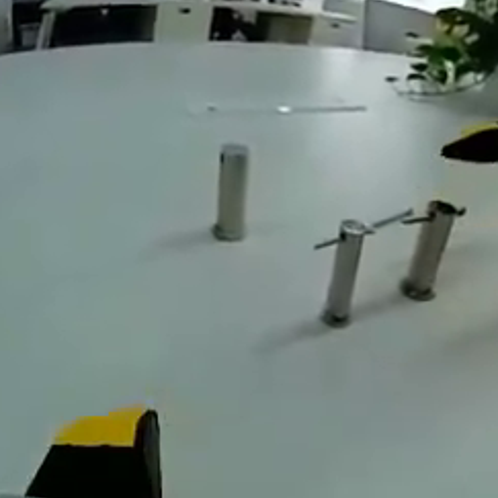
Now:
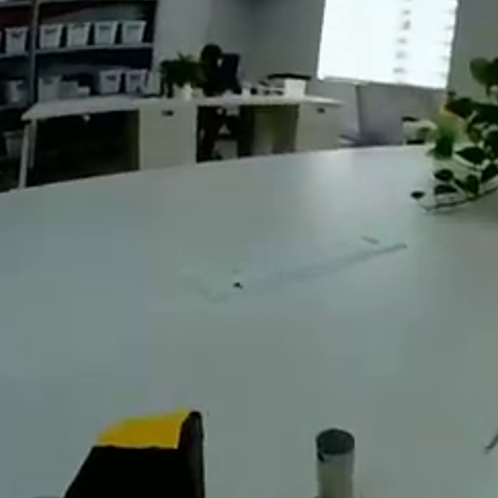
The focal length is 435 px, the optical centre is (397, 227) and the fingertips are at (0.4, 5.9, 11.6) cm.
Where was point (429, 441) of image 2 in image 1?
[326, 214]
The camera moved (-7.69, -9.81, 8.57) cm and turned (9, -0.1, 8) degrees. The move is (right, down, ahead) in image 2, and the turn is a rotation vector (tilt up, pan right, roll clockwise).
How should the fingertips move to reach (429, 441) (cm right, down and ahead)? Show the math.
Match in image 1: (326, 214)
Lens distortion: too large to triangulate
Depth ≈ 28.1 cm
Right of the camera ≈ 2.2 cm
Down from the camera ≈ 15.2 cm
Offset = (right, down, depth) - fingertips = (2.2, 15.2, 28.1) - (0.4, 5.9, 11.6) = (1.8, 9.3, 16.5) cm
Between the fingers? no
